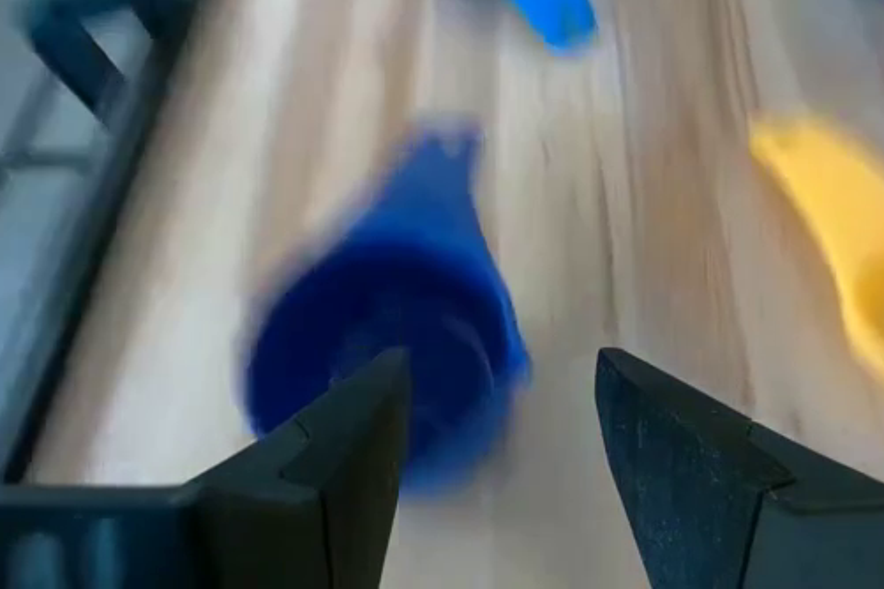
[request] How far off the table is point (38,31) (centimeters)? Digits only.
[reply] 3.6
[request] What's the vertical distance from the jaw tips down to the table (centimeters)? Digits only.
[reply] 10.2
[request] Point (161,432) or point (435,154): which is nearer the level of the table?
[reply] point (161,432)
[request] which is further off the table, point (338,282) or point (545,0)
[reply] point (338,282)
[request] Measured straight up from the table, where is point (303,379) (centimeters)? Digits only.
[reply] 3.9
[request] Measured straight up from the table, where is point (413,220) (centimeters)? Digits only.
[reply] 5.4
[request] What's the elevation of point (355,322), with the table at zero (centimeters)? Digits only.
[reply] 3.0
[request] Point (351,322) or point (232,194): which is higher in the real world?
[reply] point (351,322)
